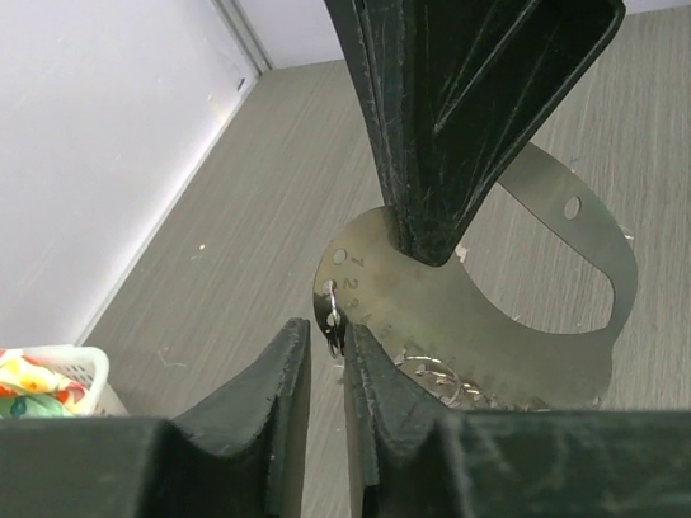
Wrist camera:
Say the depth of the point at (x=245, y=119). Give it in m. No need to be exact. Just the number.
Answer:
0.90
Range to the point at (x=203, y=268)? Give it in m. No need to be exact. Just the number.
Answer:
0.70
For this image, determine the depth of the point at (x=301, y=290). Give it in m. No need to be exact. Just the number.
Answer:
0.60
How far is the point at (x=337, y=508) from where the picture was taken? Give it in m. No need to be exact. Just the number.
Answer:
0.44
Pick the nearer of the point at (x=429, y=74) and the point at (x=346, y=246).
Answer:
point at (x=429, y=74)
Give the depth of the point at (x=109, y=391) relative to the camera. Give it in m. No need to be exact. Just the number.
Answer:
0.51
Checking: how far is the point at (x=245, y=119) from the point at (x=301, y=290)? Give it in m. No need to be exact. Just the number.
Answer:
0.41
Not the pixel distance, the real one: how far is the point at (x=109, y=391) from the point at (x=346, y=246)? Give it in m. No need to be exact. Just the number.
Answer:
0.44
